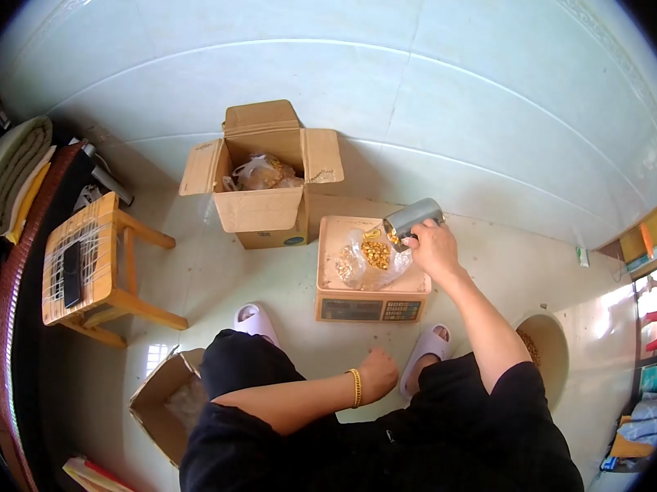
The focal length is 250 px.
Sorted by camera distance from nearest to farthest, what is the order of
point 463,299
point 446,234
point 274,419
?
1. point 274,419
2. point 463,299
3. point 446,234

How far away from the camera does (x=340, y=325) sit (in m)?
0.749

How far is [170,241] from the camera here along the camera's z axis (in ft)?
2.546

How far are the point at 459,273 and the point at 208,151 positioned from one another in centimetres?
64.8

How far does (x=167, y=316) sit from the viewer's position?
0.626 meters

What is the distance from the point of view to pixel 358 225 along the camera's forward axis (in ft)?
2.466

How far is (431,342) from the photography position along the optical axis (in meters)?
0.691

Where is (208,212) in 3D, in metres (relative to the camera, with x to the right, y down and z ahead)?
(-0.451, -0.127, 0.875)

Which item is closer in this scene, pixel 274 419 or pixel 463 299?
pixel 274 419

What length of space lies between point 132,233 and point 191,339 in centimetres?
38.9

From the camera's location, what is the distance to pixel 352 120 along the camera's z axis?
1.963ft

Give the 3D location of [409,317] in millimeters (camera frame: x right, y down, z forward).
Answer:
(251, 219, 738)

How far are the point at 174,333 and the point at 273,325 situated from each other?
35.3 cm

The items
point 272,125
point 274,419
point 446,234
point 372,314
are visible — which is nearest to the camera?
point 274,419

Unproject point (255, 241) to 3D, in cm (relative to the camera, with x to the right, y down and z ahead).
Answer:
(-23.1, -1.4, 78.2)

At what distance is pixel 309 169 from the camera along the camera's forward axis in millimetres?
572

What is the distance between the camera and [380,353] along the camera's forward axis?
41.0 cm

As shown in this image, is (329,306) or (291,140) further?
(329,306)

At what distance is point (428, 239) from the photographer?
15.83 inches

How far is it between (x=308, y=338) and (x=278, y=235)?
1.060ft

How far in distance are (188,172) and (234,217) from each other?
19.1cm

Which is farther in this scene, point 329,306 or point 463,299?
point 329,306

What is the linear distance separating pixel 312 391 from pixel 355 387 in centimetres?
6.6
